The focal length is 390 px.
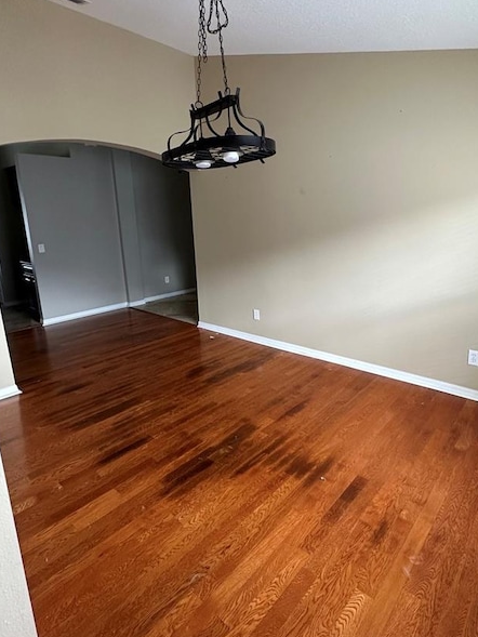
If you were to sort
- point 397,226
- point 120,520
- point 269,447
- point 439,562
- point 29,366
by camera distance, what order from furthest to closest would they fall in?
point 29,366, point 397,226, point 269,447, point 120,520, point 439,562

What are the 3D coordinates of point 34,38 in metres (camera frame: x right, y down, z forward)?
(-1.65, -2.29, 3.13)

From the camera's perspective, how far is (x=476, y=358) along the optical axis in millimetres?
3040

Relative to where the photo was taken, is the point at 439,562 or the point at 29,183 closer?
the point at 439,562

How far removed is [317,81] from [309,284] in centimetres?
191

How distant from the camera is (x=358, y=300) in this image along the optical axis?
3.61m

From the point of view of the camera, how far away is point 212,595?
174cm

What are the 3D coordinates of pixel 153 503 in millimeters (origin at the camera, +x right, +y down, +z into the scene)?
(-466, 1019, 2279)

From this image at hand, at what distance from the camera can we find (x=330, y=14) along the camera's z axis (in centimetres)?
234

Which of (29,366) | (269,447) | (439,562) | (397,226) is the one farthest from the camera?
(29,366)

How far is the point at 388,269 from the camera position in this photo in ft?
11.0

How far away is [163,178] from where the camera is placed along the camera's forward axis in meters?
6.58

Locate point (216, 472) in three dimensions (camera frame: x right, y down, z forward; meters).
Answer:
(-0.12, 0.94, 2.50)

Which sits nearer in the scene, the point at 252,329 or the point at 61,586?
the point at 61,586

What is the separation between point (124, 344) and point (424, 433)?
11.5ft

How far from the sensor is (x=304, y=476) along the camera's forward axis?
7.92 feet

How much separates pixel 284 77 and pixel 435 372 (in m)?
3.08

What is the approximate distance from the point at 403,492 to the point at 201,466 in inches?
48.2

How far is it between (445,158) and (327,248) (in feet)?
4.19

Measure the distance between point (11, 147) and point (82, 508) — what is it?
5158mm

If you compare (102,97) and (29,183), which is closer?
(102,97)

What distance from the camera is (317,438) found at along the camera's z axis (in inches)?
109

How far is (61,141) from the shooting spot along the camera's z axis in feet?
11.3
